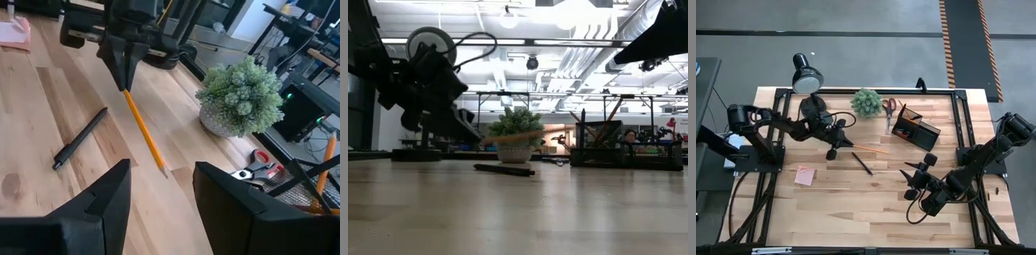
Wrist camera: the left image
The green plant ball at [241, 95] lies ahead of the gripper tips, along the gripper axis, by 25 cm.
The side offset from the fingertips to the green plant ball at [241, 95] works out to 14 cm to the right.
